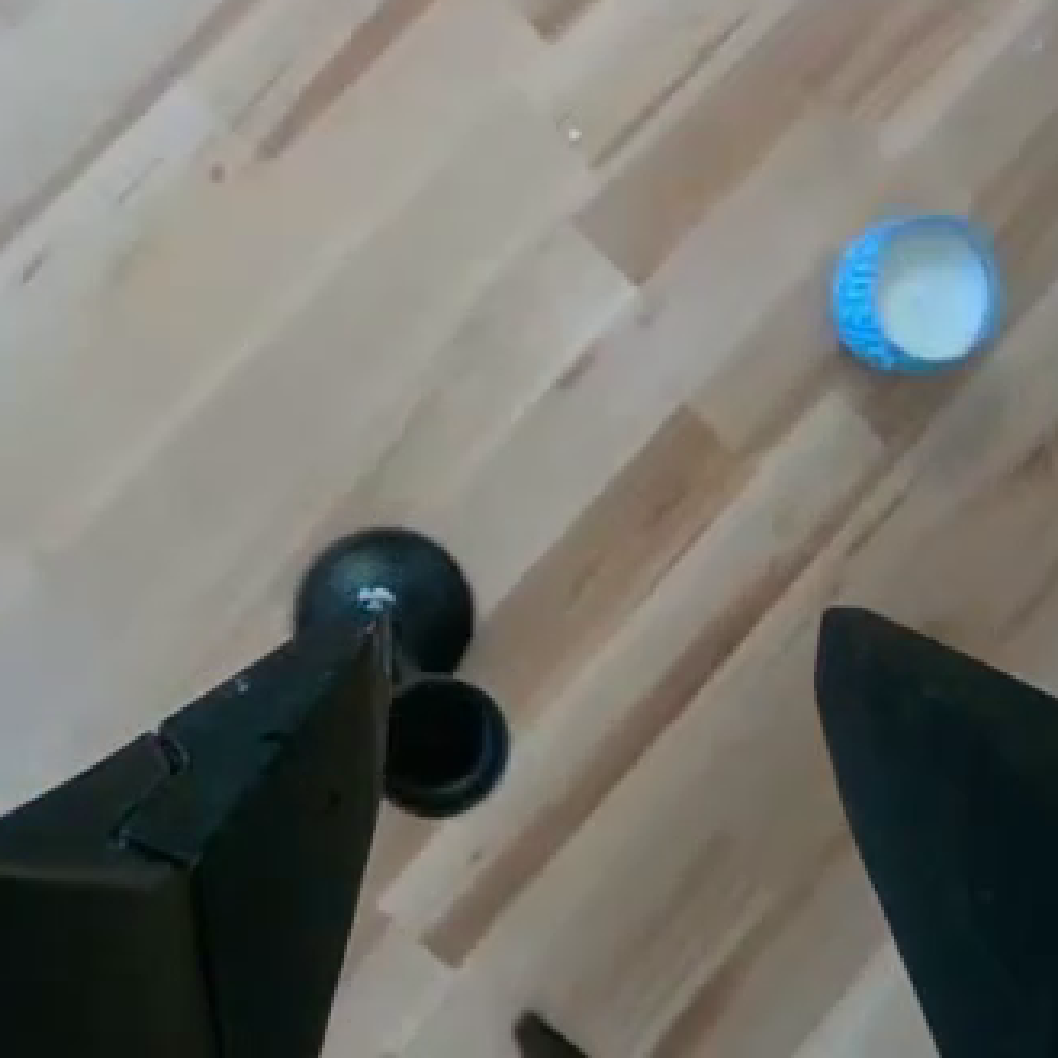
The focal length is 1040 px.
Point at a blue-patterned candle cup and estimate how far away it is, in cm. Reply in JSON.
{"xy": [914, 281], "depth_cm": 41.4}
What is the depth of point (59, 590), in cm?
38.2
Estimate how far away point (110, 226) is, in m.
0.38
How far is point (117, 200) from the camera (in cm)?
38.0
